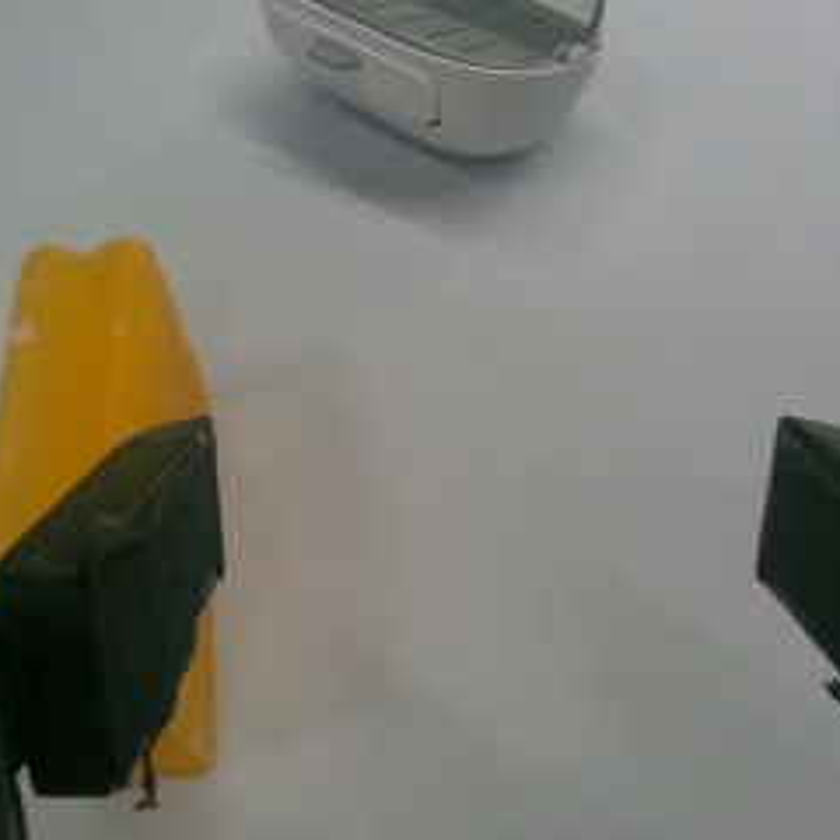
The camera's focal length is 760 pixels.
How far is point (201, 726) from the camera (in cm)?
16.9
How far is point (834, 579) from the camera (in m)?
0.08
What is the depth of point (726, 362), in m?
0.24
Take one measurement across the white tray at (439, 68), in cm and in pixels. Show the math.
Physical span ≈ 9.6 cm
Opposite edges: (313, 78), (589, 78)
Span in pixels = 589 − 313 = 276 px
